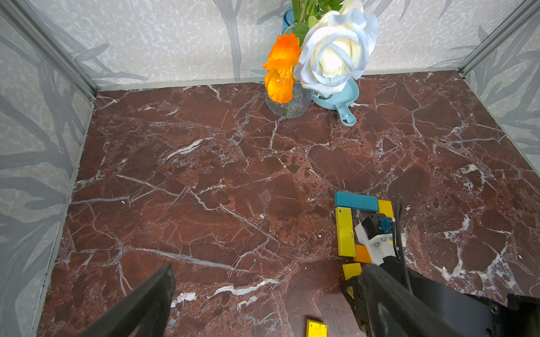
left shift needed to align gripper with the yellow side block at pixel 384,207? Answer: No
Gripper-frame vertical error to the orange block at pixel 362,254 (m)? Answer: Down 0.216 metres
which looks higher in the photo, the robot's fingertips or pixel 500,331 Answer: The robot's fingertips
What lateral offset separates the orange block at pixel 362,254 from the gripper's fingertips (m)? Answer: Right 0.180 metres
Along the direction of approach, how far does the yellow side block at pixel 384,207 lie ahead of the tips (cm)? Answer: Approximately 26.5 centimetres
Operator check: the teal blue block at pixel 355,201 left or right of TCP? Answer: Right
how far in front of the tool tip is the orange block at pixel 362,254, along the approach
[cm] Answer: Approximately 19.2 centimetres
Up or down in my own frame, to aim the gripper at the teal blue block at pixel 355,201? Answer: Down
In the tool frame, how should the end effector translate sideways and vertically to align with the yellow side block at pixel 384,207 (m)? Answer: Right 0.251 metres, down 0.168 metres
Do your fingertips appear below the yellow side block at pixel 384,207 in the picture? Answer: Yes
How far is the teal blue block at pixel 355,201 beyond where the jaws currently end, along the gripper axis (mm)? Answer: Approximately 270 millimetres
